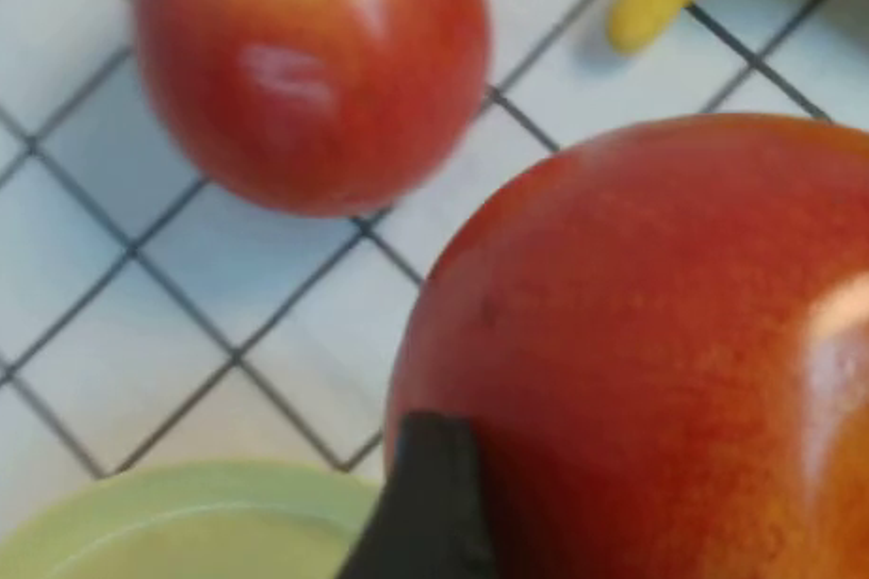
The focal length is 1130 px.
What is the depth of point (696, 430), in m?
0.087
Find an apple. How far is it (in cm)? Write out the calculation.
Position in the image: (313, 33)
Opposite edges: (136, 18), (489, 18)
Size in the image = 489 − 136 = 353 px
True size ≈ 7.2 cm
Depth = focal length × true size / size in the image = 1130 × 7.2 / 353 = 23.0 cm
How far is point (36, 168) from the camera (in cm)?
30.8
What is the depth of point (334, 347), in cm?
28.5
